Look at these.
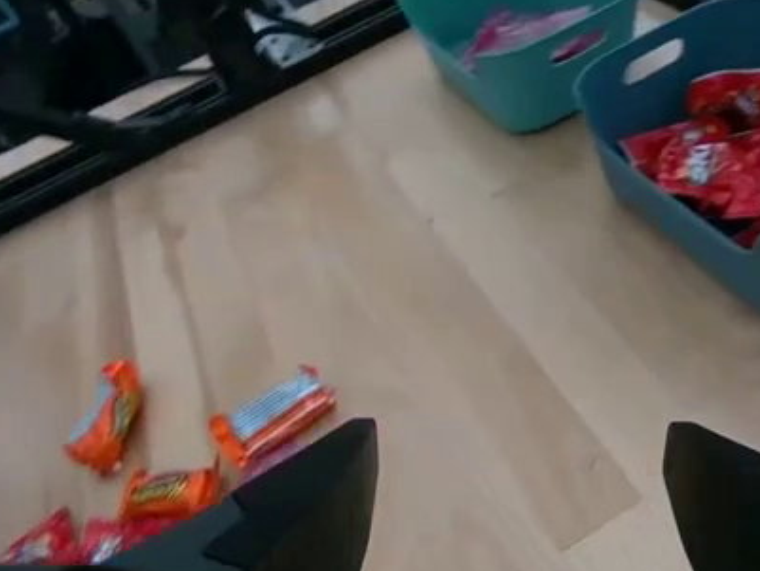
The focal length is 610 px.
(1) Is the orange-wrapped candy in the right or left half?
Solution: left
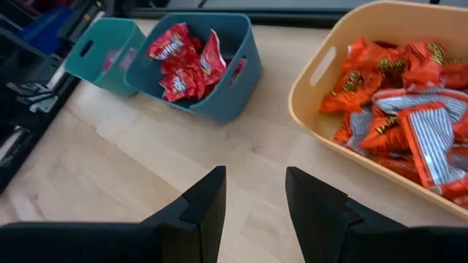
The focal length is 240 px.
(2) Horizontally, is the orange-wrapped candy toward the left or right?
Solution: right
